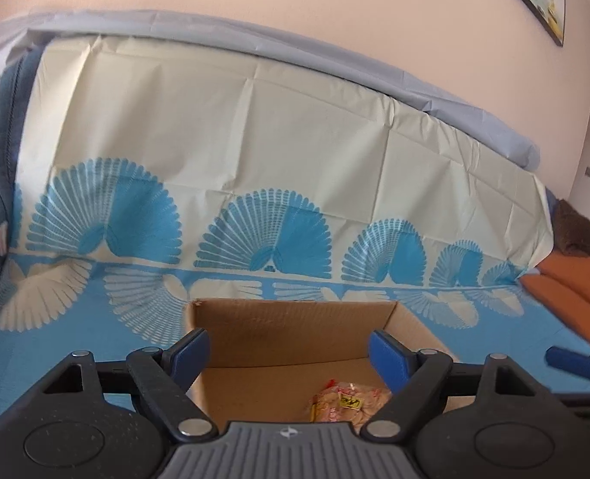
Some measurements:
Operator: Estimate how far from the lens the open cardboard box at (284, 331) is. Report lengths in cm. A rough figure will do.
Robot: roughly 36 cm
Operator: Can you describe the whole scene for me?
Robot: An open cardboard box with a shiny, reddish-brown package inside sits in front of a blue and cream surface patterned with fan shapes. Dark gripper parts with blue pads reach in from the bottom of the view. Behind is a pale peach wall, with something orange and brown at the right edge.
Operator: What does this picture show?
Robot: It shows a dark gripper with blue pads at an open cardboard box holding a shiny package, in front of fabric with a blue and cream fan pattern.
Operator: What distance separates the spot at pixel (432, 104) from the camera, in cm? A rough figure will do.
Robot: roughly 72 cm
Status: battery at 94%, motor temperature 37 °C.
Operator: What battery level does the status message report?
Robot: The battery level is 94%.
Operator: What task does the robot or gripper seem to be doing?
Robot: Packing or unpacking a box
Operator: Could you tell me how far apart the spot at pixel (402, 294) and the open cardboard box at (284, 331) really are, in cm? A rough figure will do.
Robot: roughly 44 cm
Operator: Looking at this photo, is the spot at pixel (406, 155) or the spot at pixel (514, 190) farther from where the picture was taken?
Robot: the spot at pixel (514, 190)
